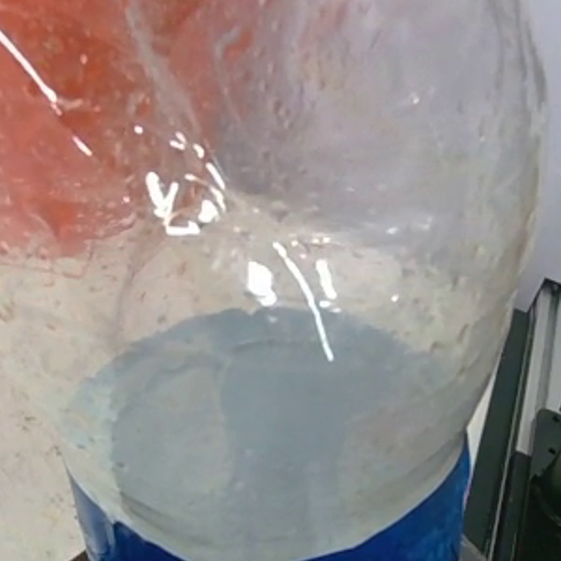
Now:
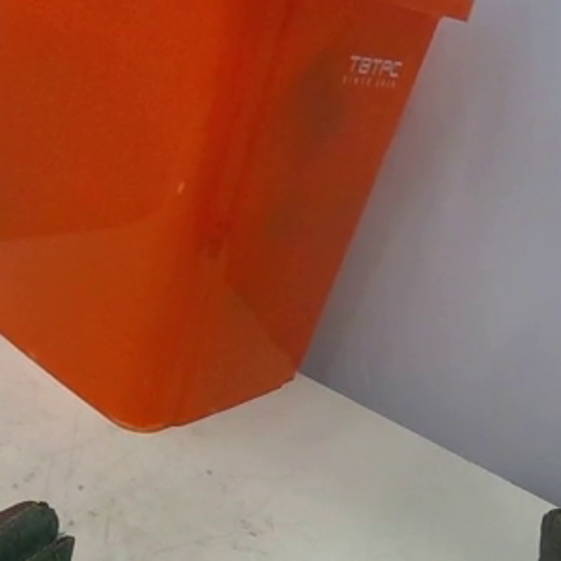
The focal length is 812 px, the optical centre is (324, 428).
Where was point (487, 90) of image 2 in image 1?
out of view
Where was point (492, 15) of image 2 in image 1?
out of view
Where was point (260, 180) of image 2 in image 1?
out of view
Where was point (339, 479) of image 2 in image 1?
hidden
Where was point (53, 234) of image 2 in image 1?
out of view
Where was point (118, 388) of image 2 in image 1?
out of view
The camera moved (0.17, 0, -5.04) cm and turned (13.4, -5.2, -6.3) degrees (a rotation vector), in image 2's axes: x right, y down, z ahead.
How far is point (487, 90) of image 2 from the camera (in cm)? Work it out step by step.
In image 1: out of view, so can't triangulate
Depth by eye ≈ 72.8 cm
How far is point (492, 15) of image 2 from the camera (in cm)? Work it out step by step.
In image 1: out of view, so can't triangulate
Depth by eye ≈ 70.5 cm
